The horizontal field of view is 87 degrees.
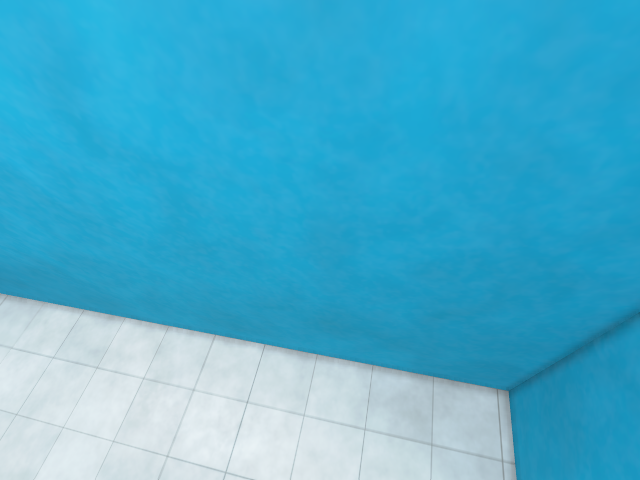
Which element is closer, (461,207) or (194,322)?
(461,207)

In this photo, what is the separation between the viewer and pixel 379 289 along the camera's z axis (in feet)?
3.532

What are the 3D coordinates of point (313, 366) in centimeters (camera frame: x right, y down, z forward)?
(-3.4, 66.8, 179.0)

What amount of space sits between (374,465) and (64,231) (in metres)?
1.590

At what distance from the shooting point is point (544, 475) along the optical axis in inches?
48.35

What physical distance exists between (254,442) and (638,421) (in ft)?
4.720

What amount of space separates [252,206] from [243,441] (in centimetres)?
130.7

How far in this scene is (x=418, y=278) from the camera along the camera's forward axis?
972 mm

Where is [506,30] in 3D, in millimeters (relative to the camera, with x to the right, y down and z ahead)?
(239, -268, 434)

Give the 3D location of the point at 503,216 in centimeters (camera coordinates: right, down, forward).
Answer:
(38.0, -4.9, 70.2)

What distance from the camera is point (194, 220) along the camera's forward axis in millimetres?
974

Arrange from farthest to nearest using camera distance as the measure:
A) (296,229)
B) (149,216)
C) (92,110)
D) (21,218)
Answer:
(21,218) > (149,216) > (296,229) > (92,110)

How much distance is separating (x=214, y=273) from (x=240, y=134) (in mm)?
703

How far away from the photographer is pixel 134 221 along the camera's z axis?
3.461ft

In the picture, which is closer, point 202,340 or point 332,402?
point 332,402

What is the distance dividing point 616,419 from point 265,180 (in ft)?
3.660

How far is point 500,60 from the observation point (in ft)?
1.523

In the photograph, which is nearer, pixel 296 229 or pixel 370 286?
pixel 296 229

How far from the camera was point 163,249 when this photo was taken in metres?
1.174

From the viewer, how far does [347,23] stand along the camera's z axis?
467 mm

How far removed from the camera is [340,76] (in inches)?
20.92

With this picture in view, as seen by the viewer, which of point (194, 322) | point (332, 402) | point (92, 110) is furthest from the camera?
point (194, 322)

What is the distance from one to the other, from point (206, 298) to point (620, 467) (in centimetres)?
144.8
